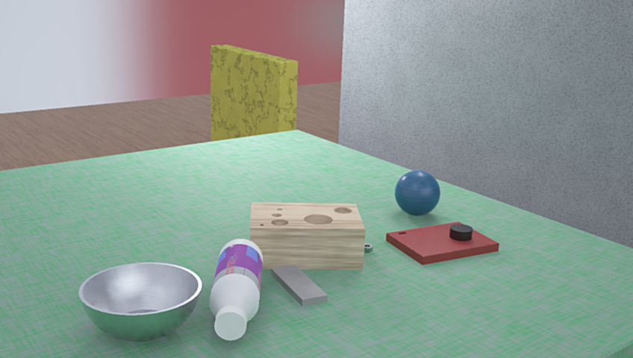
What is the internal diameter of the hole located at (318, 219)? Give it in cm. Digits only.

3.6

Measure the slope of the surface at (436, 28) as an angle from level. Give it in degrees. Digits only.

90

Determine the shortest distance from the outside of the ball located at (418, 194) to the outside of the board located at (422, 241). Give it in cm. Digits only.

4.3

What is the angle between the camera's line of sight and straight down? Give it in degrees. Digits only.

73

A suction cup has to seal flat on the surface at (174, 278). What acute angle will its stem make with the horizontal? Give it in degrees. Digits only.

19

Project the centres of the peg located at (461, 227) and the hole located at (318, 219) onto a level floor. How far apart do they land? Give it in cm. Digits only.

20.0

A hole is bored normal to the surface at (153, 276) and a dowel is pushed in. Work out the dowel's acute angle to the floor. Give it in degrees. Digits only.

20

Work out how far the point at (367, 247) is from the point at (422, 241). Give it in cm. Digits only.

7.3

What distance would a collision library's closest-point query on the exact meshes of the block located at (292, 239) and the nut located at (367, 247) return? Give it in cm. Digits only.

0.5

